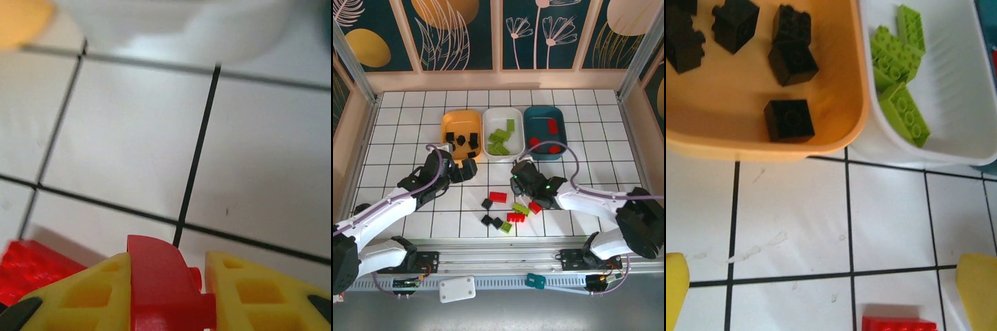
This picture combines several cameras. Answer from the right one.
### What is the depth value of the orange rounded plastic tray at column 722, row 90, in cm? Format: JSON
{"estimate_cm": 21}

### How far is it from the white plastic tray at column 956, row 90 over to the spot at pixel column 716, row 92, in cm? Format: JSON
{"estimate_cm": 26}

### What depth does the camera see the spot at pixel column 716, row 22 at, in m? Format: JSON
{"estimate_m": 0.21}

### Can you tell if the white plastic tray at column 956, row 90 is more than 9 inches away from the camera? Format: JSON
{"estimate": true}

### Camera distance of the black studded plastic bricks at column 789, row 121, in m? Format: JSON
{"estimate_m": 0.21}

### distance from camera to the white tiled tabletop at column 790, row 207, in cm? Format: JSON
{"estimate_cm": 22}

